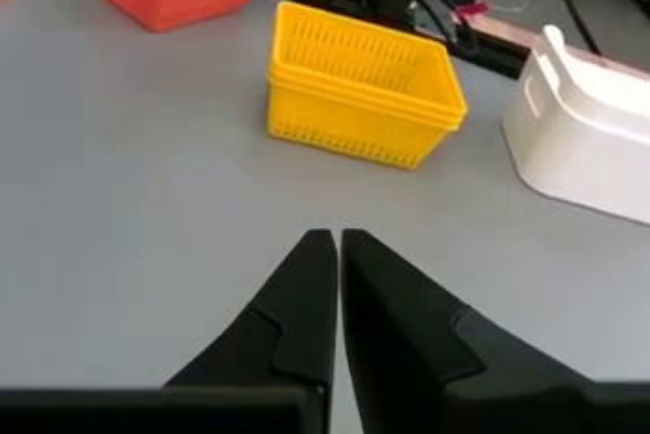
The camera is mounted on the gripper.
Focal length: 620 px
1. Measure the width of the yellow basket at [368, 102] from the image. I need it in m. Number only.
0.145
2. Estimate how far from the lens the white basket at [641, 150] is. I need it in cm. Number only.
48.9
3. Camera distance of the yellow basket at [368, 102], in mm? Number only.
449
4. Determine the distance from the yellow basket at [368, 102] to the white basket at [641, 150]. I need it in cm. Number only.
23.0
